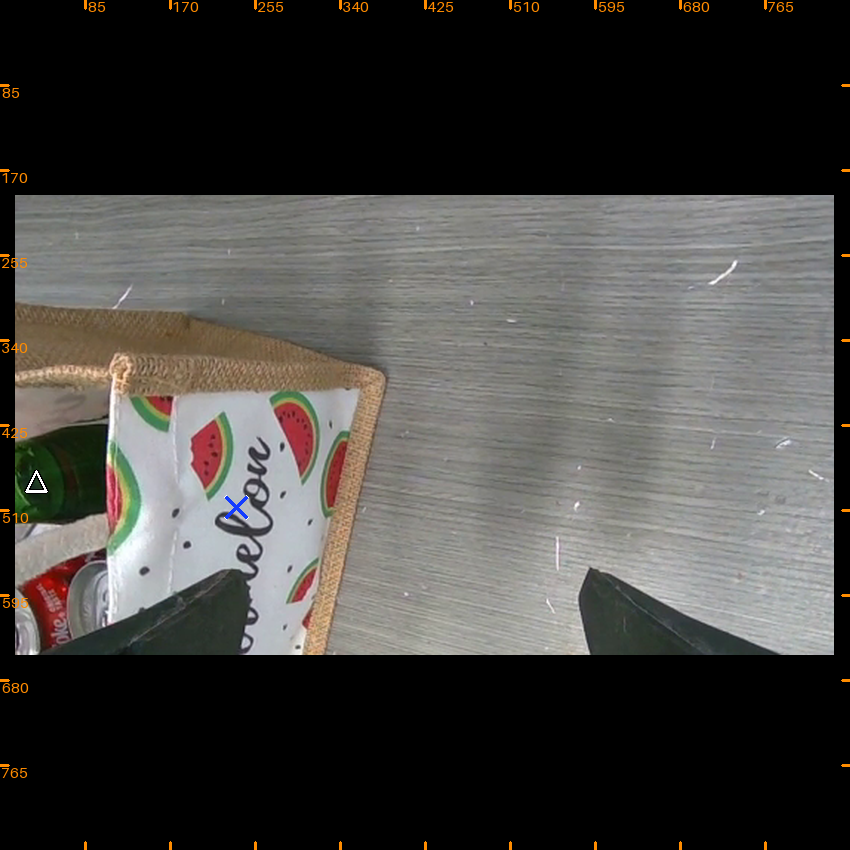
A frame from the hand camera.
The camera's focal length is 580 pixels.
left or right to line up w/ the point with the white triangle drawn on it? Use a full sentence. Relative to my fingers, the point with the white triangle drawn on it is on my left.
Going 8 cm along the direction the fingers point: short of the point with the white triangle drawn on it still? no
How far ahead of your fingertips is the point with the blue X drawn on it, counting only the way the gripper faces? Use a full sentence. The gripper's remaining advance to be level with the point with the blue X drawn on it is 7.0 cm.
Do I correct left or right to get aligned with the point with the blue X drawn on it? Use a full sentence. To line up with the point with the blue X drawn on it, the gripper must shift left.
